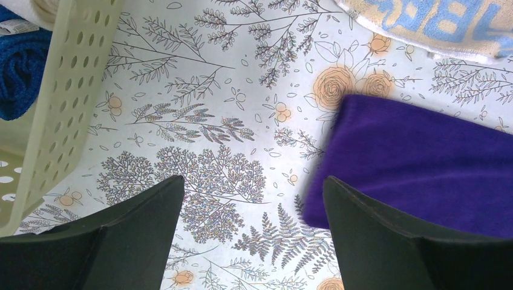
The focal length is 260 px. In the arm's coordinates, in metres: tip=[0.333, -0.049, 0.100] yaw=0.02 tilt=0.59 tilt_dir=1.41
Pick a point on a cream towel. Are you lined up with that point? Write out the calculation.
Cream towel: at (40, 17)
Spot straight below the gripper: (242, 138)
Gap right in the image ≈ -0.118 m
Gap up in the image ≈ 0.089 m
Image right, in the arm's axes = (cos(yaw), sin(yaw)) = (cos(0.02), sin(0.02)) = (1.000, 0.020)
Image up, in the arm's axes = (-sin(yaw), cos(yaw)) = (-0.020, 1.000)
Move = gap right · image right + gap up · image up = -0.118 · (1.000, 0.020) + 0.089 · (-0.020, 1.000) = (-0.120, 0.087) m
Goal = tip + move = (0.333, -0.049) + (-0.120, 0.087) = (0.213, 0.038) m
Length of the move = √((-0.120)² + 0.087²) = 0.148 m
Lined up (within 0.02 m)? 0.148 ≥ 0.02, so no
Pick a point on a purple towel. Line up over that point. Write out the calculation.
Purple towel: at (424, 160)
Spot straight below the gripper: (242, 138)
Gap right in the image ≈ 0.187 m
Gap up in the image ≈ -0.027 m
Image right, in the arm's axes = (cos(yaw), sin(yaw)) = (cos(0.02), sin(0.02)) = (1.000, 0.020)
Image up, in the arm's axes = (-sin(yaw), cos(yaw)) = (-0.020, 1.000)
Move = gap right · image right + gap up · image up = 0.187 · (1.000, 0.020) + (-0.027) · (-0.020, 1.000) = (0.188, -0.023) m
Goal = tip + move = (0.333, -0.049) + (0.188, -0.023) = (0.521, -0.072) m
Length of the move = √(0.188² + (-0.023)²) = 0.189 m
Lined up before moving (within 0.02 m)? 0.189 ≥ 0.02, so no
